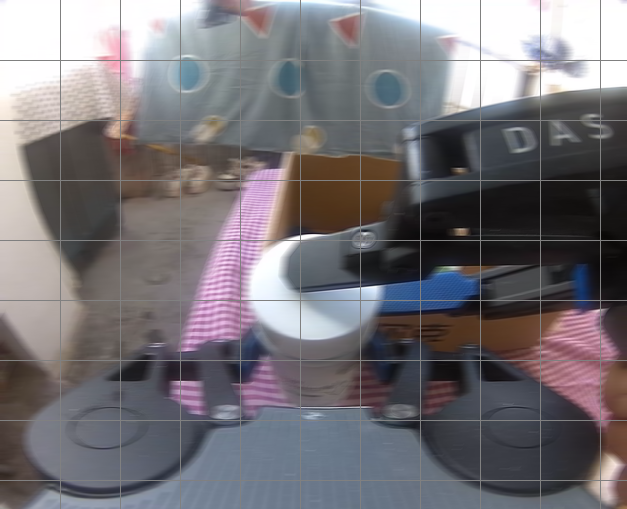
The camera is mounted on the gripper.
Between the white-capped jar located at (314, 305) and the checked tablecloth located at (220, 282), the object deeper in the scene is the checked tablecloth.
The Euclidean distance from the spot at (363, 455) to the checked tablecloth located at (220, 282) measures 279 mm.
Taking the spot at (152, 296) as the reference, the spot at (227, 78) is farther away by 380 mm.
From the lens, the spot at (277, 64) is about 1211 mm away.
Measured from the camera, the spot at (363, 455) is 48 mm away.
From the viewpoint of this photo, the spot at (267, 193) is 476 mm away.
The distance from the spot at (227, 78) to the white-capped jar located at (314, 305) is 1534 mm.
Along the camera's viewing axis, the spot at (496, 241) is 66 mm out.
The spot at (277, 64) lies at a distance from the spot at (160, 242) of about 1001 mm.
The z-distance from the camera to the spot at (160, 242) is 1083 mm.
